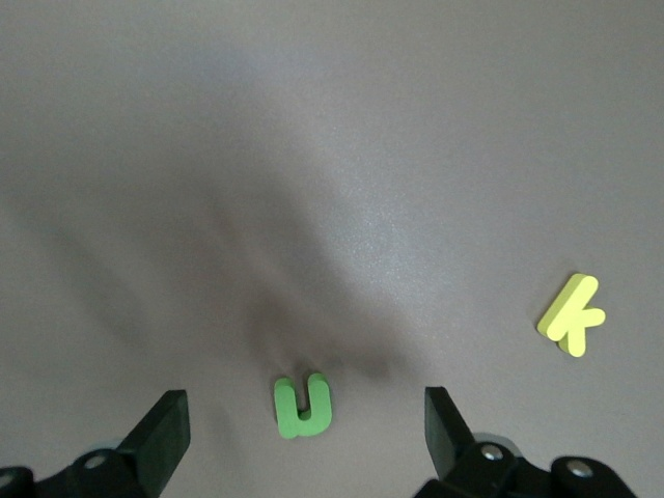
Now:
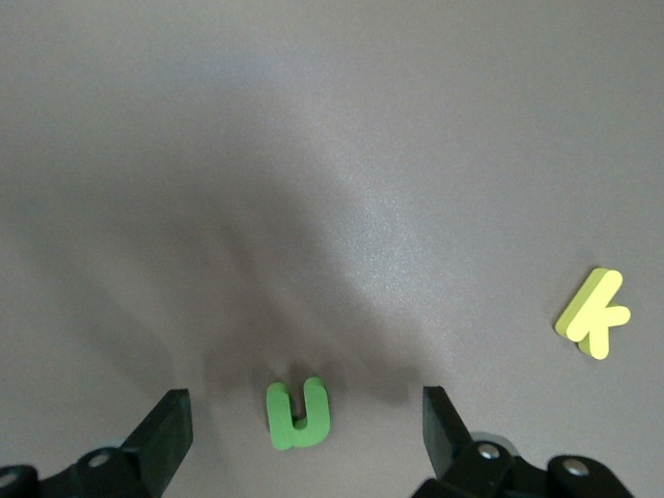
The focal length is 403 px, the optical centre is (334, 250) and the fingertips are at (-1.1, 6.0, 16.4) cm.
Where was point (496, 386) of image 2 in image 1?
[483, 381]
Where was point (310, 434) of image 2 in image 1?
[314, 424]
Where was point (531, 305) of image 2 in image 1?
[515, 307]
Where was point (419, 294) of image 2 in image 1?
[413, 297]
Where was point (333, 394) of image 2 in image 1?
[334, 388]
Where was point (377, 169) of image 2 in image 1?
[371, 172]
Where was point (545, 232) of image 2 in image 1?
[528, 241]
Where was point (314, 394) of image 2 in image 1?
[318, 389]
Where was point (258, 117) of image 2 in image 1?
[254, 114]
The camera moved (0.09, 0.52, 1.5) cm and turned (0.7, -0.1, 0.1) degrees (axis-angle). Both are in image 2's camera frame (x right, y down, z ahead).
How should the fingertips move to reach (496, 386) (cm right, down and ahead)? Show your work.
Match in image 1: (483, 381)
Lens distortion: small
Without the rotation = (483, 381) rotated by (-0.7, 0.1, -0.1) degrees = (485, 386)
Shift in x = 485 - 496 = -11 px
Pixels from centre = 485 - 334 = 151 px
Depth = (focal length * move right - pixels from centre * move ahead) / shift = (403 * 0.09 - 151 * 1.5) / (-11) = (36.27 - 226.5) / (-11) = -190.23 / (-11) = 17.3 cm
Right of the camera = (x - centre x) * depth / focal length = (496 - 334) * 17.3 / 403 = 7.0 cm
Down from the camera = (y - centre y) * depth / focal length = (386 - 250) * 17.3 / 403 = 5.8 cm
Offset = (right, down, depth) - fingertips = (7.0, 5.8, 17.3) - (-1.1, 6.0, 16.4) = (8.1, -0.2, 0.9) cm
Between the fingers? no
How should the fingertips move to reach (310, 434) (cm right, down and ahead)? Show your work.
Match in image 1: (314, 424)
Lens distortion: small
Without the rotation = (314, 424) rotated by (-0.7, 0.1, -0.1) degrees = (315, 430)
Shift in x = 315 - 310 = 5 px, too small to triangulate
Estimated depth ≈ 15.2 cm
Right of the camera = (x - centre x) * depth / focal length = (310 - 334) * 15.2 / 403 = -0.9 cm
Down from the camera = (y - centre y) * depth / focal length = (434 - 250) * 15.2 / 403 = 6.9 cm
Offset = (right, down, depth) - fingertips = (-0.9, 6.9, 15.2) - (-1.1, 6.0, 16.4) = (0.2, 0.9, -1.2) cm
Between the fingers? yes
